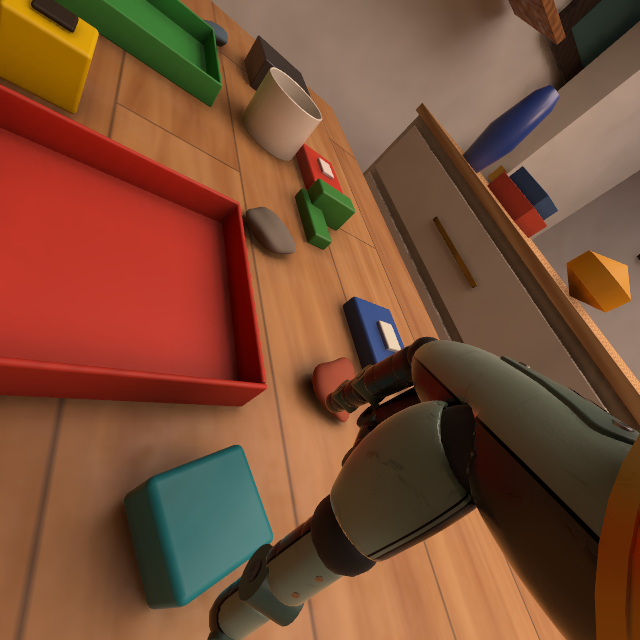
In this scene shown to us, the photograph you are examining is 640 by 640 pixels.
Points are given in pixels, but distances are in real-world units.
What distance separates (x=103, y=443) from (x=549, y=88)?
64.49 inches

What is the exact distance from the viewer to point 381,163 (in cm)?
168.5

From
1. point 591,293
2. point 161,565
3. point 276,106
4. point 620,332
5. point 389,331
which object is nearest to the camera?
point 161,565

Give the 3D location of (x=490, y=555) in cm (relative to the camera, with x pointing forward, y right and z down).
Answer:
(33.1, 16.7, 23.1)

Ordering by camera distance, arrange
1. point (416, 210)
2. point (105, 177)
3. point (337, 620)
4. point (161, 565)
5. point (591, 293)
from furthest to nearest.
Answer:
1. point (416, 210)
2. point (591, 293)
3. point (105, 177)
4. point (337, 620)
5. point (161, 565)

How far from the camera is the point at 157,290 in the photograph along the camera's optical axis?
22.9 centimetres

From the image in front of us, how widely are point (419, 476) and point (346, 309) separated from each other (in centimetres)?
31.6

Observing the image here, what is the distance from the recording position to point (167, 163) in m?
0.316

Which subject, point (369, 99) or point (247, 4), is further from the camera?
point (369, 99)

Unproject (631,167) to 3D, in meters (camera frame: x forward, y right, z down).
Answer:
(2.440, 2.255, -1.104)

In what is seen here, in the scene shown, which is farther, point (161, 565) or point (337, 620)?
point (337, 620)

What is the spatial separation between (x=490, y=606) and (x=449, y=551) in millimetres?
58

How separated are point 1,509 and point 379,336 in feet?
1.009

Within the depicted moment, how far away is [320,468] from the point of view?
0.248 meters

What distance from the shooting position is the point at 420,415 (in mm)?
76

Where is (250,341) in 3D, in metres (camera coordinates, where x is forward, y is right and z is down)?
(0.233, -0.048, 0.015)

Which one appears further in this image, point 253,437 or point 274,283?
point 274,283

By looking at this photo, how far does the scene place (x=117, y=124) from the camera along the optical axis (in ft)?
0.977

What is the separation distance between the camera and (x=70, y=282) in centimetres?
19.2

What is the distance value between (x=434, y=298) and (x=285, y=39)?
1547mm

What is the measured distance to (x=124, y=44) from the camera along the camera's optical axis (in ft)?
1.194

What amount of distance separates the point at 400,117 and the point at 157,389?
2.527 metres

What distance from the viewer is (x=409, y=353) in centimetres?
12.1
